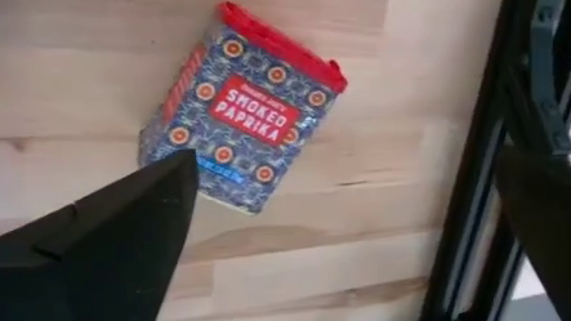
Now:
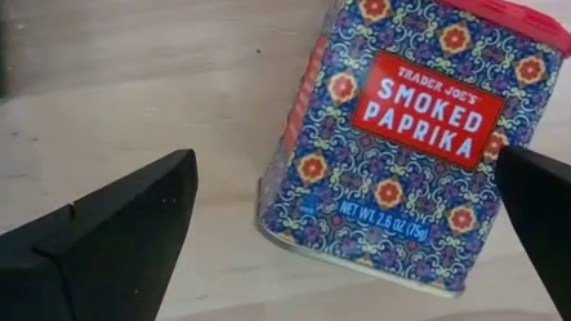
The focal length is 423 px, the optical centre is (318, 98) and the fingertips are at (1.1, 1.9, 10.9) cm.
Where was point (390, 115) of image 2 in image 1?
[232, 111]
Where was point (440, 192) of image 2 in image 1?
[254, 157]
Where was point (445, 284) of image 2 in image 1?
[248, 208]
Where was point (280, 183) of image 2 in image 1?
[157, 141]
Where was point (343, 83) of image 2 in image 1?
[206, 89]
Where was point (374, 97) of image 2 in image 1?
[224, 99]
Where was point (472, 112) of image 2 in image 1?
[281, 116]
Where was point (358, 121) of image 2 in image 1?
[212, 112]
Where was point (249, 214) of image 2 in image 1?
[132, 153]
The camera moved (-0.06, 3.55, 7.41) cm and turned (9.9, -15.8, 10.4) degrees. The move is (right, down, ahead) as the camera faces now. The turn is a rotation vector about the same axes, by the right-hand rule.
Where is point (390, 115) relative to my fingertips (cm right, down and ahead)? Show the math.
In image 1: (232, 111)
Lens distortion: small
Without the rotation = (232, 111) rotated by (-9.9, 15.8, -10.4) degrees = (359, 189)
Disparity in y = 189 - 115 = 74 px
Pixels from centre = 189 - 98 = 91 px
Depth = (focal length * move down - pixels from centre * move ahead) / disparity = (423 * 3.55 - 91 * 7.41) / 74 = (1501.65 - 674.31) / 74 = 827.34 / 74 = 11.2 cm
Right of the camera = (x - centre x) * depth / focal length = (390 - 318) * 11.2 / 423 = 1.9 cm
Down from the camera = (y - centre y) * depth / focal length = (115 - 98) * 11.2 / 423 = 0.5 cm
Offset = (right, down, depth) - fingertips = (1.9, 0.5, 11.2) - (1.1, 1.9, 10.9) = (0.8, -1.4, 0.3) cm
Between the fingers? maybe
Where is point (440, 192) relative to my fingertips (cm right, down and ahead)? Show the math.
In image 1: (254, 157)
Lens distortion: small
Without the rotation = (254, 157) rotated by (-9.9, 15.8, -10.4) degrees = (390, 235)
Disparity in x = 390 - 440 = -50 px
Pixels from centre = 390 - 318 = 72 px
Depth = (focal length * move right - pixels from centre * move ahead) / disparity = (423 * (-0.06) - 72 * 7.41) / (-50) = (-25.38 - 533.52) / (-50) = -558.9 / (-50) = 11.2 cm
Right of the camera = (x - centre x) * depth / focal length = (440 - 318) * 11.2 / 423 = 3.2 cm
Down from the camera = (y - centre y) * depth / focal length = (192 - 98) * 11.2 / 423 = 2.5 cm
Offset = (right, down, depth) - fingertips = (3.2, 2.5, 11.2) - (1.1, 1.9, 10.9) = (2.1, 0.6, 0.3) cm
Between the fingers? maybe
